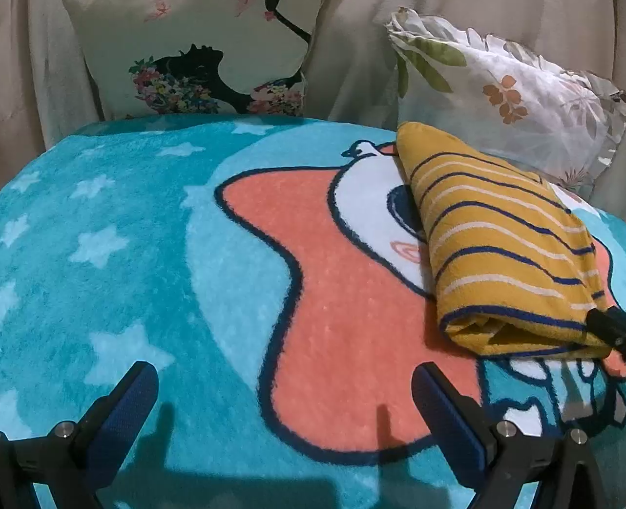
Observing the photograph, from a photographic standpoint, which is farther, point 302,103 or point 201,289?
point 302,103

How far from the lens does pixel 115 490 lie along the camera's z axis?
9.0 centimetres

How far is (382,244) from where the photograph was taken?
0.23m

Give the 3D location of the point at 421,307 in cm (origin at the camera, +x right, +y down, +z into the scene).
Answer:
(7.4, 3.4, 19.4)

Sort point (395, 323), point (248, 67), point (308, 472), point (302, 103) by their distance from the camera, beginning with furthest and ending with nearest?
point (302, 103) → point (248, 67) → point (395, 323) → point (308, 472)

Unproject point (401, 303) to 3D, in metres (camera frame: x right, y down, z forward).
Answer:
(0.059, 0.032, 0.194)

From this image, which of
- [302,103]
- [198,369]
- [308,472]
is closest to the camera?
[308,472]

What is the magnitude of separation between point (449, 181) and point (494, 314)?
0.389 feet

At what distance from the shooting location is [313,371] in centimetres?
15.5

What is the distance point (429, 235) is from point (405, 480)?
169mm

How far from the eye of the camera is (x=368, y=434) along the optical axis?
131 millimetres

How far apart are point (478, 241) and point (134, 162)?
35.7 centimetres

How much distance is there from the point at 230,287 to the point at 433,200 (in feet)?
0.55

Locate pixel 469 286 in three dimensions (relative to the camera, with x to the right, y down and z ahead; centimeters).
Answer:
(9.0, 1.7, 15.7)

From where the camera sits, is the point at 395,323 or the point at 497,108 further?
the point at 497,108

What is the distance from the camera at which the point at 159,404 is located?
12.9cm

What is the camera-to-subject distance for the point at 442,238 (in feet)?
0.65

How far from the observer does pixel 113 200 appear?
0.25 metres

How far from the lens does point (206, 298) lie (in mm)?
182

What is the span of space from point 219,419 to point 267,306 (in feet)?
0.25

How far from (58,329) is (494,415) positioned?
0.952 feet

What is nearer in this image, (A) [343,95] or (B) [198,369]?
(B) [198,369]

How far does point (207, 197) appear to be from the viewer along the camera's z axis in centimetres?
25.9
